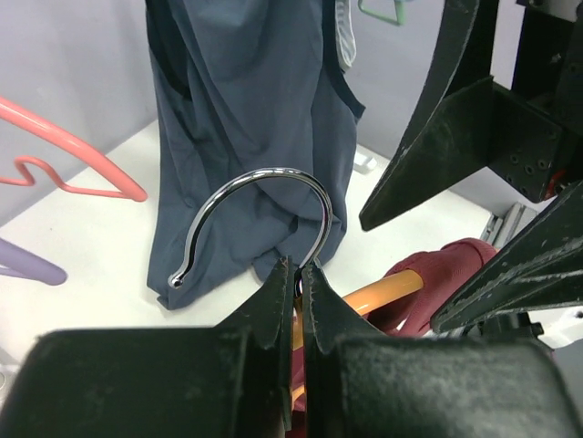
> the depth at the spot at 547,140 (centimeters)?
14.8 cm
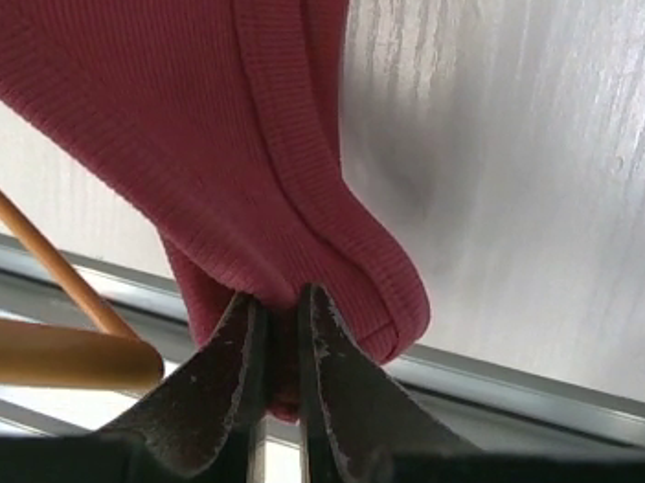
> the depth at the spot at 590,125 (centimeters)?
17.9 cm
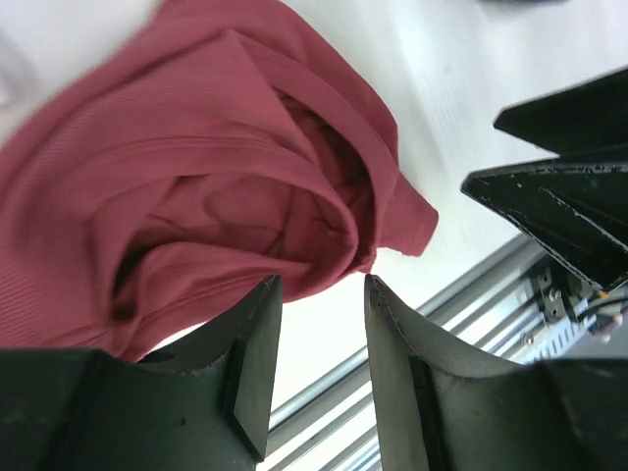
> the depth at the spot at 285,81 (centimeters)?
22.9 cm
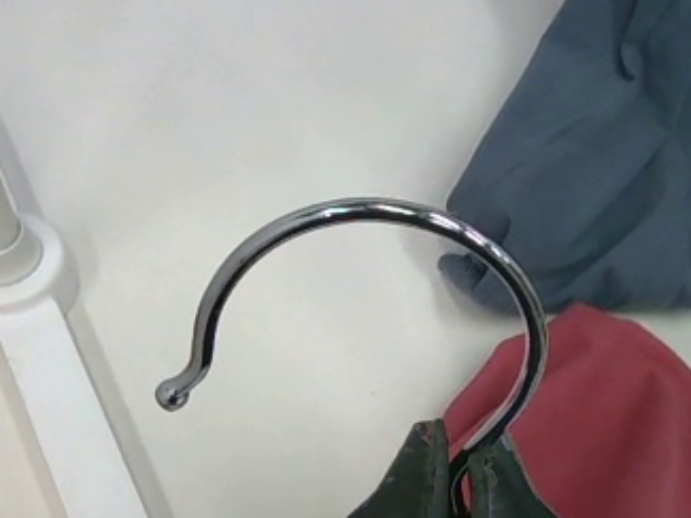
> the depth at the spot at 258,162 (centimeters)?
49.1 cm
